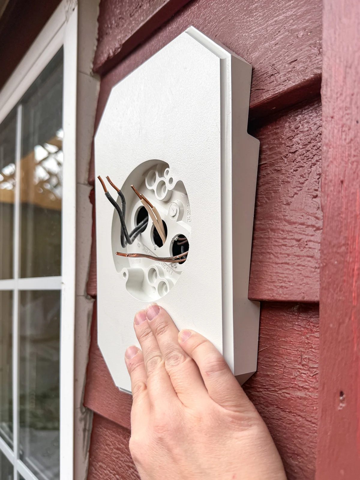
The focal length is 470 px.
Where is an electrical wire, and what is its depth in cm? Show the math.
Pixel: (157, 259)
Edges: (116, 253), (185, 259)
Apparent size = √((185 - 116)² + (259 - 253)²) = 69 px
Real size ≈ 4.8 cm
Distance from the camera = focal length × real size / apparent size = 470 × 4.8 / 69 = 32.7 cm
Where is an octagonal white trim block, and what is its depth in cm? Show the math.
Pixel: (213, 179)
Edges: (129, 390), (184, 32)
Apparent size = √((184 - 129)² + (390 - 32)²) = 362 px
Real size ≈ 23.4 cm
Distance from the camera = focal length × real size / apparent size = 470 × 23.4 / 362 = 30.4 cm
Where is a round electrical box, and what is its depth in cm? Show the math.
Pixel: (150, 240)
Edges: (147, 300), (158, 160)
Apparent size = √((158 - 147)² + (300 - 160)²) = 140 px
Real size ≈ 10.8 cm
Distance from the camera = focal length × real size / apparent size = 470 × 10.8 / 140 = 36.3 cm
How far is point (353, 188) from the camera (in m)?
0.242
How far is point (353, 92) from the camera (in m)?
0.244
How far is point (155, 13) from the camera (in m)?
0.384
